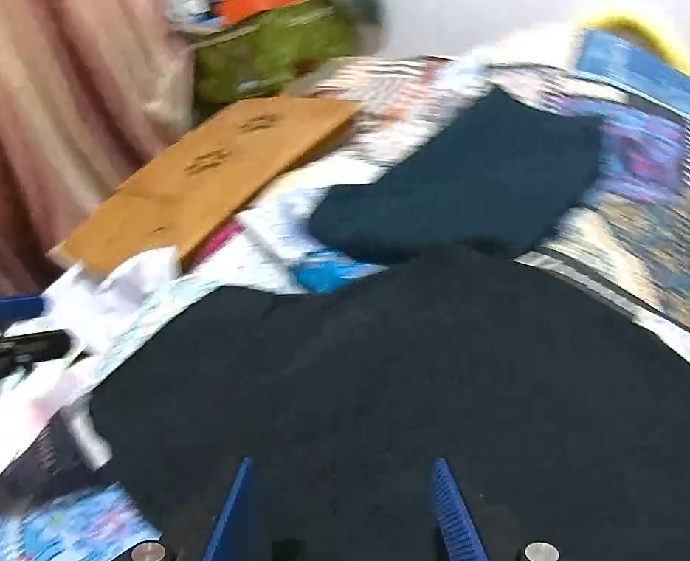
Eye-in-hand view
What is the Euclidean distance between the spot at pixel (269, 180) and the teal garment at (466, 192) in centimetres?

33.6 centimeters

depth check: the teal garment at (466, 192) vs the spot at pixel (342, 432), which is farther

The teal garment at (466, 192)

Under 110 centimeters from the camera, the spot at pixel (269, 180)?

Yep

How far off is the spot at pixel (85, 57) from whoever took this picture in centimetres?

128.0 centimeters

